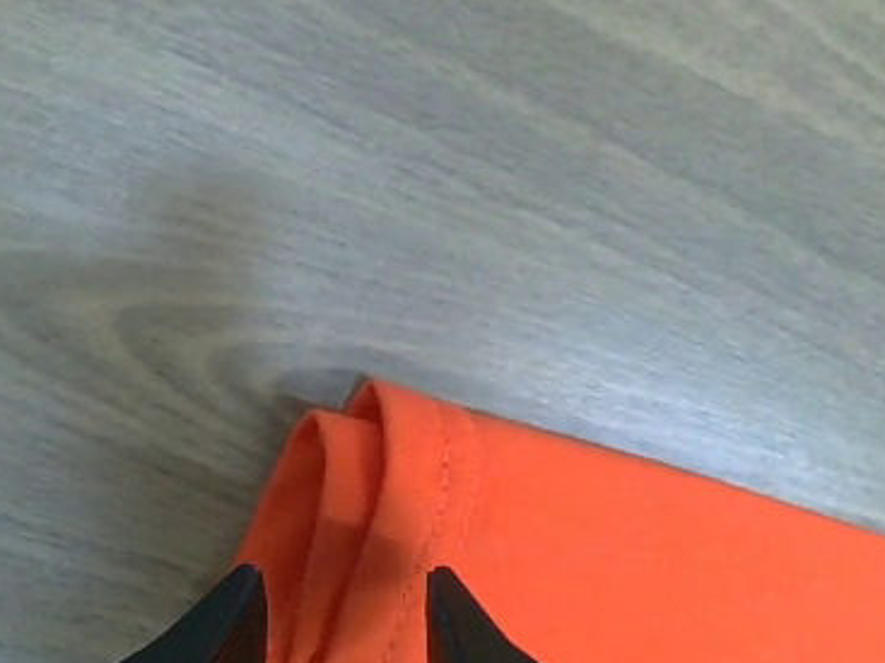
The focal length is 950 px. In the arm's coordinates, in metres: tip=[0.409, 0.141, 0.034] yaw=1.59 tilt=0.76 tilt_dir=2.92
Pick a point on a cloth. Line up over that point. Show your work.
Cloth: pixel (736, 620)
Spot straight below the gripper: (330, 556)
Offset right in the picture ≈ 0.083 m
Offset up in the picture ≈ -0.021 m
Picture right, in the arm's axes = (cos(yaw), sin(yaw)) = (cos(1.59), sin(1.59)) = (-0.019, 1.000)
Picture up, in the arm's axes = (-sin(yaw), cos(yaw)) = (-1.000, -0.019)
Move = offset right * picture right + offset up * picture up = 0.083 * (-0.019, 1.000) + (-0.021) * (-1.000, -0.019) = (0.019, 0.083) m
Goal = tip + move = (0.409, 0.141) + (0.019, 0.083) = (0.428, 0.224) m
Length of the move = sqrt(0.019^2 + 0.083^2) = 0.085 m
Lined up before moving (within 0.02 m)? 0.085 >= 0.02, so no
